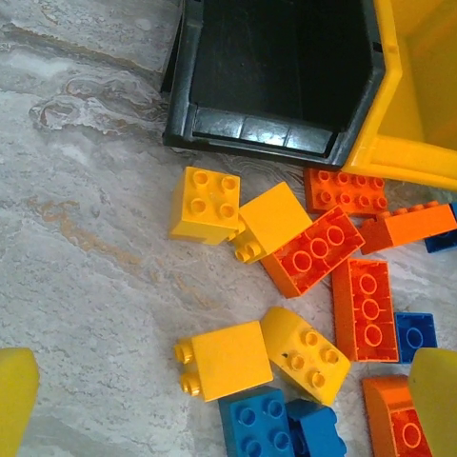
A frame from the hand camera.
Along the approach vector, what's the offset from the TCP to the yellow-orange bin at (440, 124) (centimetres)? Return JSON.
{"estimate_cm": 24.9}
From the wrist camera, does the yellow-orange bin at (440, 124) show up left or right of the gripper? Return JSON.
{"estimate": "right"}
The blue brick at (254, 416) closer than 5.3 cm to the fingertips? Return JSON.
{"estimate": false}
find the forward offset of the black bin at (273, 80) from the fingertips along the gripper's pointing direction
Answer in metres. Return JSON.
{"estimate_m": 0.240}
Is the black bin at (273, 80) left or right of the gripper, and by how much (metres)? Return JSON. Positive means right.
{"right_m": 0.039}
